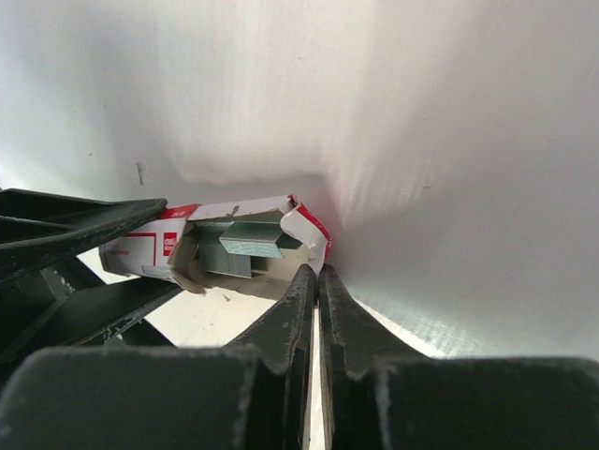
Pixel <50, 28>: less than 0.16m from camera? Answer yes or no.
No
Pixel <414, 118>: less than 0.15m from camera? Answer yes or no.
Yes
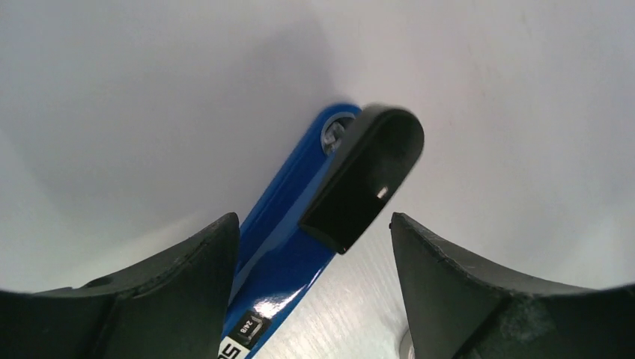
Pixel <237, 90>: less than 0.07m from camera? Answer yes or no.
No
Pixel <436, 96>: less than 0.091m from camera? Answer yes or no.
No
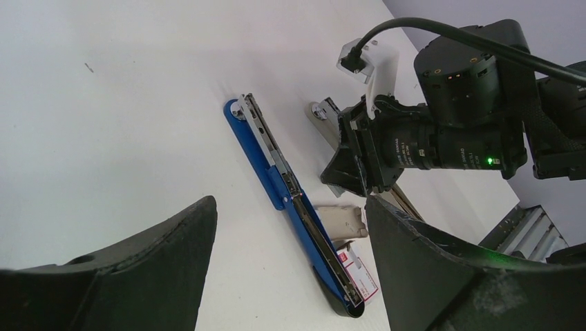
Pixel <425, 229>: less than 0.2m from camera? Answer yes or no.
Yes
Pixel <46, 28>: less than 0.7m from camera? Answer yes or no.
Yes
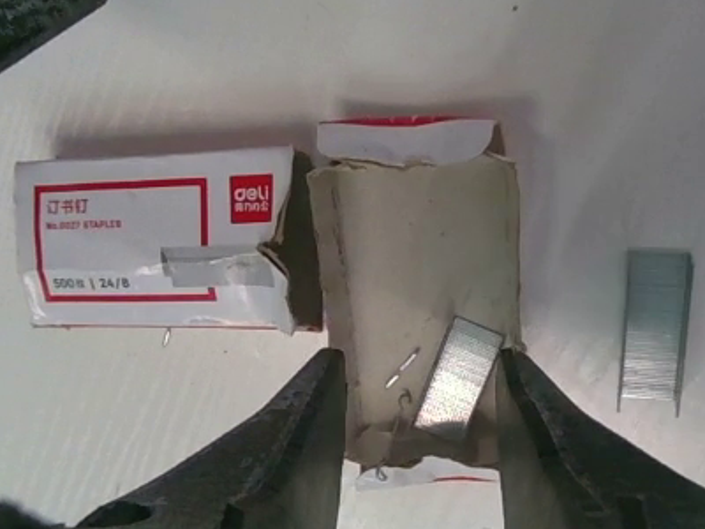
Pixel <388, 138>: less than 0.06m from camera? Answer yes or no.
No
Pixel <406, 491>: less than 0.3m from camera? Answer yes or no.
Yes
